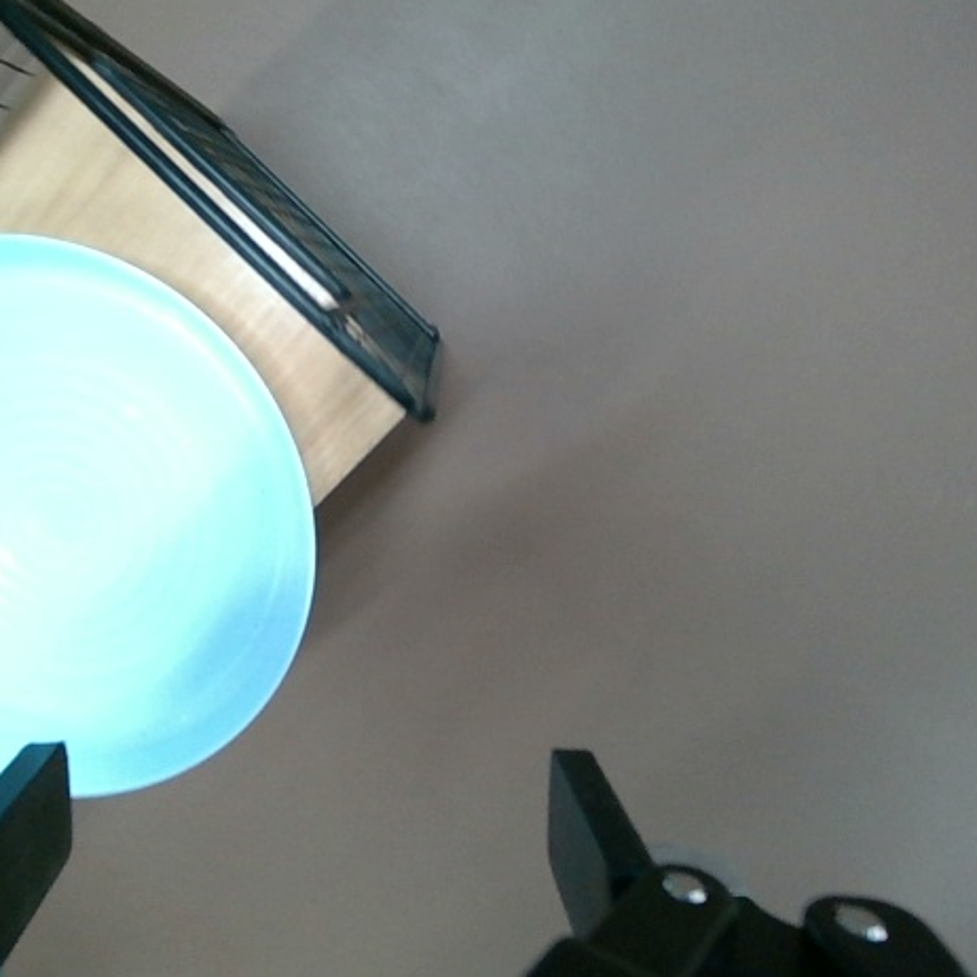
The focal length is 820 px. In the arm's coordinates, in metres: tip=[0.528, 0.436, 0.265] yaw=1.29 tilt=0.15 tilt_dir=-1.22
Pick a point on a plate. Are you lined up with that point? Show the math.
Plate: pixel (30, 491)
Spot straight below the gripper: (406, 484)
Offset right in the image ≈ -0.116 m
Offset up in the image ≈ 0.032 m
Image right, in the arm's axes = (cos(yaw), sin(yaw)) = (cos(1.29), sin(1.29)) = (0.277, 0.961)
Image up, in the arm's axes = (-sin(yaw), cos(yaw)) = (-0.961, 0.277)
Move = offset right · image right + offset up · image up = -0.116 · (0.277, 0.961) + 0.032 · (-0.961, 0.277) = (-0.063, -0.103) m
Goal = tip + move = (0.528, 0.436) + (-0.063, -0.103) = (0.465, 0.333) m
Distance to move = √((-0.063)² + (-0.103)²) = 0.121 m
Lined up (within 0.02 m)? 0.121 ≥ 0.02, so no
